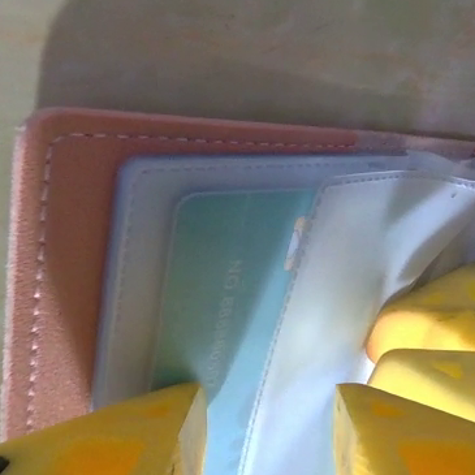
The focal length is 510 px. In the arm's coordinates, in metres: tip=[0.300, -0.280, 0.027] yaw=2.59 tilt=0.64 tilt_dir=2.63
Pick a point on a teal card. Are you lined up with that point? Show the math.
Teal card: pixel (217, 296)
Where the gripper would land, going straight down: (246, 353)
Gap right in the picture ≈ -0.006 m
Gap up in the picture ≈ 0.017 m
Picture right, in the arm's axes = (cos(yaw), sin(yaw)) = (cos(2.59), sin(2.59)) = (-0.852, 0.524)
Picture up, in the arm's axes = (-sin(yaw), cos(yaw)) = (-0.524, -0.852)
Move = gap right × picture right + gap up × picture up = -0.006 × (-0.852, 0.524) + 0.017 × (-0.524, -0.852) = (-0.004, -0.018) m
New position = tip + move = (0.300, -0.280) + (-0.004, -0.018) = (0.296, -0.298) m
Distance to move = √((-0.004)² + (-0.018)²) = 0.018 m
Lined up (within 0.02 m)? 0.018 < 0.02, so yes
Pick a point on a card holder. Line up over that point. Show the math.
Card holder: pixel (61, 257)
Where the gripper would land, going straight down: (246, 353)
Gap right in the picture ≈ -0.029 m
Gap up in the picture ≈ 0.032 m
Picture right, in the arm's axes = (cos(yaw), sin(yaw)) = (cos(2.59), sin(2.59)) = (-0.852, 0.524)
Picture up, in the arm's axes = (-sin(yaw), cos(yaw)) = (-0.524, -0.852)
Move = gap right × picture right + gap up × picture up = -0.029 × (-0.852, 0.524) + 0.032 × (-0.524, -0.852) = (0.008, -0.042) m
New position = tip + move = (0.300, -0.280) + (0.008, -0.042) = (0.308, -0.322) m
Distance to move = √(0.008² + (-0.042)²) = 0.043 m
Lined up before the move (within 0.02 m)? 0.043 ≥ 0.02, so no
